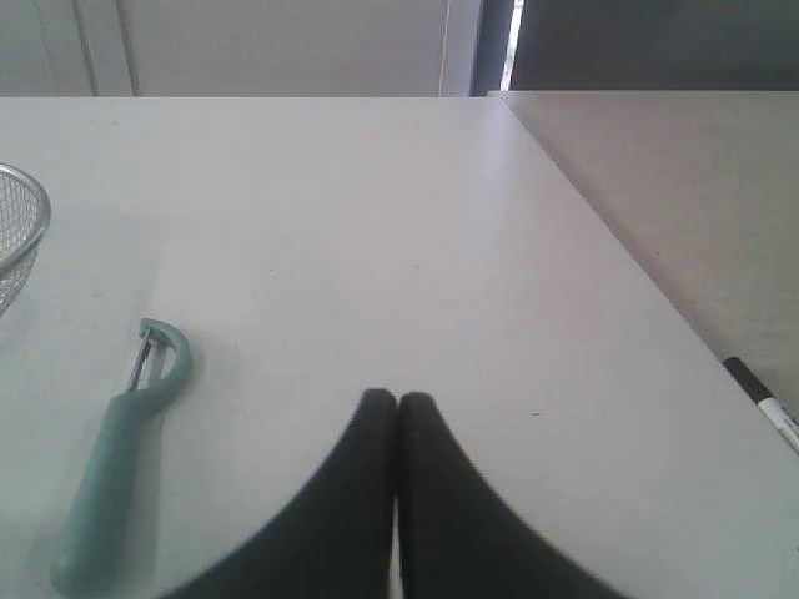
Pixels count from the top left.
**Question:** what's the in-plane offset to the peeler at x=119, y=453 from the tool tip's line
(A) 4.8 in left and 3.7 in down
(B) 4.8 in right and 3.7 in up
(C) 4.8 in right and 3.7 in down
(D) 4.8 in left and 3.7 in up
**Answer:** A

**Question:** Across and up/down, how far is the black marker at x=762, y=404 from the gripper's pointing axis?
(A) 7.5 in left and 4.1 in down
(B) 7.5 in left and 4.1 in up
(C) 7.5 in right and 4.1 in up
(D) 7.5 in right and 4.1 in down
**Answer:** D

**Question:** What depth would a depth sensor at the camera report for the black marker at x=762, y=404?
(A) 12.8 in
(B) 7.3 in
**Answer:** A

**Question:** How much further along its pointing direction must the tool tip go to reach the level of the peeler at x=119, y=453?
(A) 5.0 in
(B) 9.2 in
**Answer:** A

